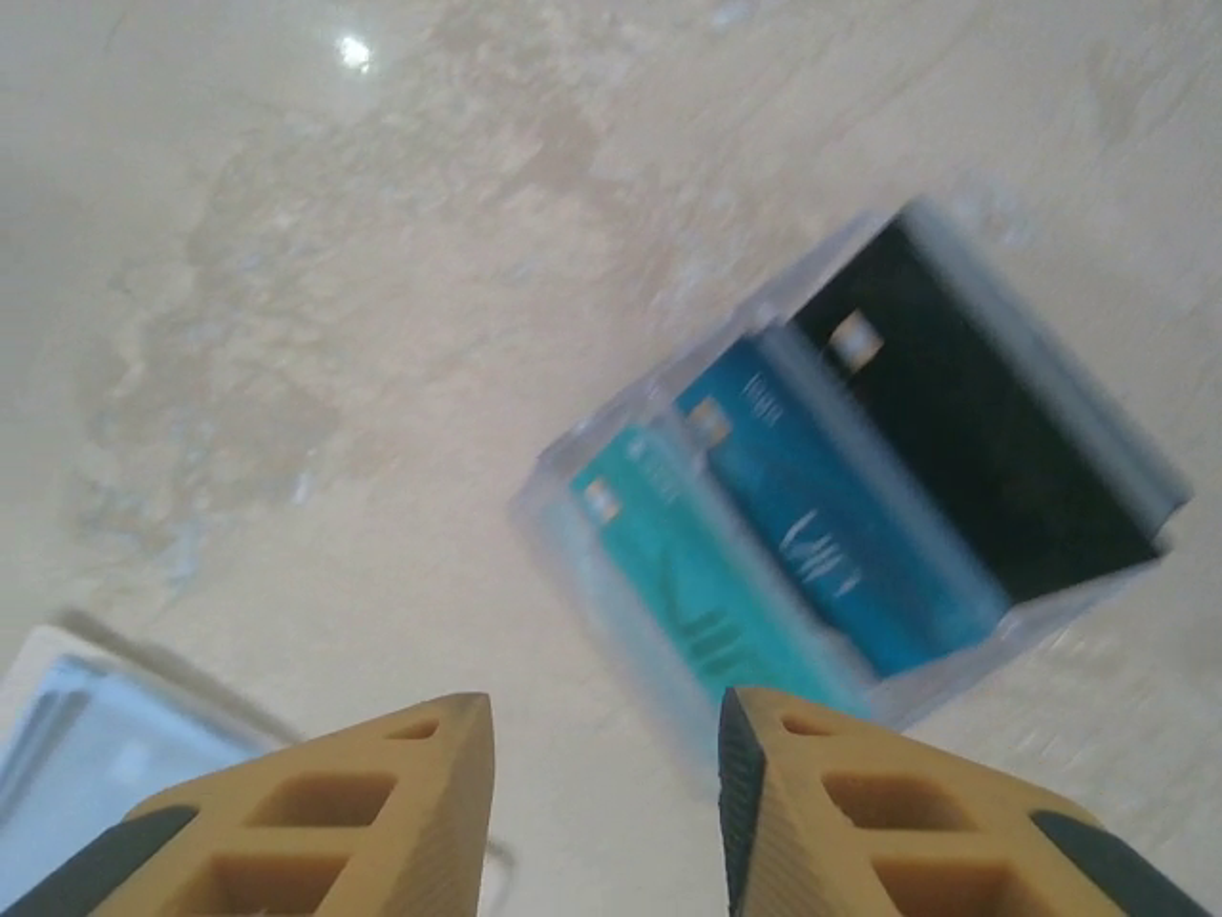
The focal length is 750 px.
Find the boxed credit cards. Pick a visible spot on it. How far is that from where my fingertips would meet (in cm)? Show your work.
Where the fingertips would meet: pixel (612, 725), depth ≈ 9.4 cm
Boxed credit cards: pixel (841, 518), depth ≈ 17.6 cm
Forward = object depth − fingertip depth = 17.6 − 9.4 = 8.2 cm
Right of the fingertips ≈ 5.4 cm
Down from the fingertips ≈ -1.9 cm
Total distance = √(forward² + right² + down²) = √(8.2² + 5.4² + (-1.9)²) = 10.0 cm
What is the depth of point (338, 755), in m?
0.07
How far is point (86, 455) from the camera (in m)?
0.24
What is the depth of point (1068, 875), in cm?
5.5
